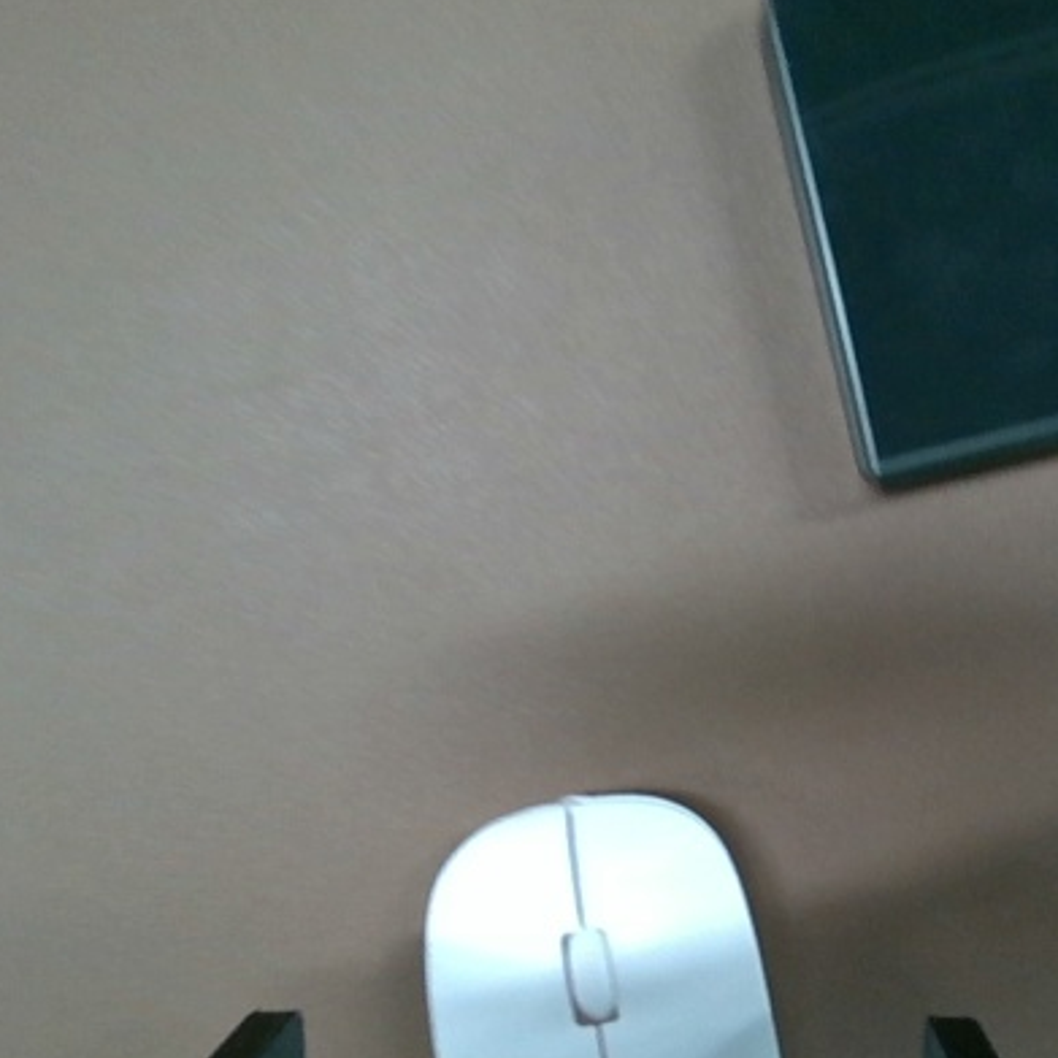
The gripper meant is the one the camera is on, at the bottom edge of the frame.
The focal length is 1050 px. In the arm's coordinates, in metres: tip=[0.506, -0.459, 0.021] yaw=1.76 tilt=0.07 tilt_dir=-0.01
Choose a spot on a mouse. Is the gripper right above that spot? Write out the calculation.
Mouse: pixel (612, 1035)
Spot straight below the gripper: (622, 998)
Offset right in the image ~ -0.001 m
Offset up in the image ~ -0.007 m
Image right, in the arm's axes = (cos(yaw), sin(yaw)) = (cos(1.76), sin(1.76)) = (-0.188, 0.982)
Image up, in the arm's axes = (-sin(yaw), cos(yaw)) = (-0.982, -0.188)
Move = offset right * image right + offset up * image up = -0.001 * (-0.188, 0.982) + (-0.007) * (-0.982, -0.188) = (0.007, 0.000) m
New position = tip + move = (0.506, -0.459) + (0.007, 0.000) = (0.513, -0.459) m
Length of the move = sqrt(0.007**2 + 0.000**2) = 0.007 m
Lined up (within 0.02 m)? 0.007 < 0.02, so yes
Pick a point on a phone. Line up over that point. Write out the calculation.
Phone: pixel (1029, 215)
Spot straight below the gripper: (622, 998)
Offset right in the image ~ 0.070 m
Offset up in the image ~ 0.128 m
Image right, in the arm's axes = (cos(yaw), sin(yaw)) = (cos(1.76), sin(1.76)) = (-0.188, 0.982)
Image up, in the arm's axes = (-sin(yaw), cos(yaw)) = (-0.982, -0.188)
Move = offset right * image right + offset up * image up = 0.070 * (-0.188, 0.982) + 0.128 * (-0.982, -0.188) = (-0.139, 0.045) m
New position = tip + move = (0.506, -0.459) + (-0.139, 0.045) = (0.367, -0.414) m
Length of the move = sqrt((-0.139)**2 + 0.045**2) = 0.146 m
Lined up already (within 0.02 m)? 0.146 >= 0.02, so no
